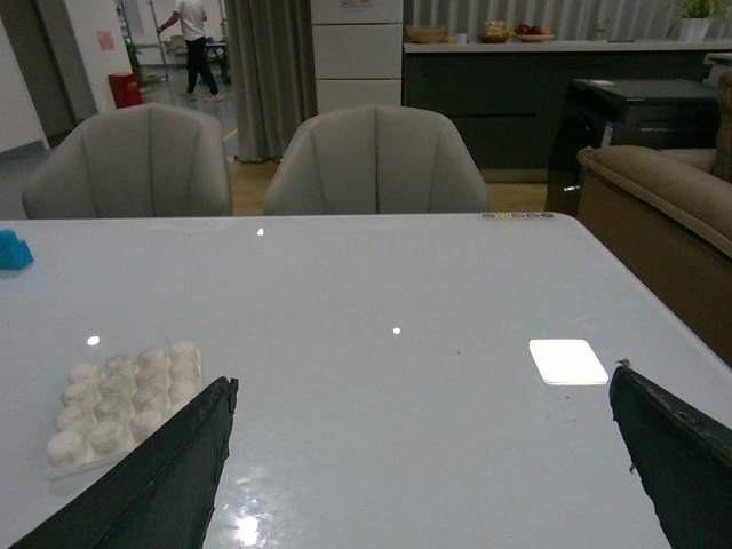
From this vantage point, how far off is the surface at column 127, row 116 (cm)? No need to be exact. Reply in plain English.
Approximately 100 cm.

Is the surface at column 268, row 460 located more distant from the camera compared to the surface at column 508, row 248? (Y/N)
N

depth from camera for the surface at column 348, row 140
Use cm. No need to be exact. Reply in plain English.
Around 98 cm.

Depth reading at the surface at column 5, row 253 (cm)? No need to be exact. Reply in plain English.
Roughly 68 cm.

